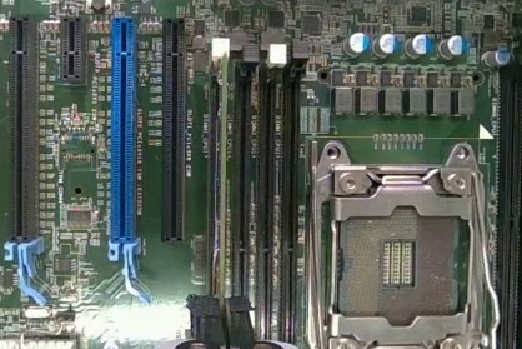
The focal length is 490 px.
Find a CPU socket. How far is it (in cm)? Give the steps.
Position in the image: (398, 277)
Opposite edges: (307, 259), (489, 263)
Size in pixels = sqrt((489 - 307)^2 + (263 - 259)^2) = 182 px
True size: about 7.9 cm
Distance from the camera = focal length * true size / size in pixels = 490 * 7.9 / 182 = 21.3 cm
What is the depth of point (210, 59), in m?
0.207
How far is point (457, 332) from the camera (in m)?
0.210
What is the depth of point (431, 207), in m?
0.206
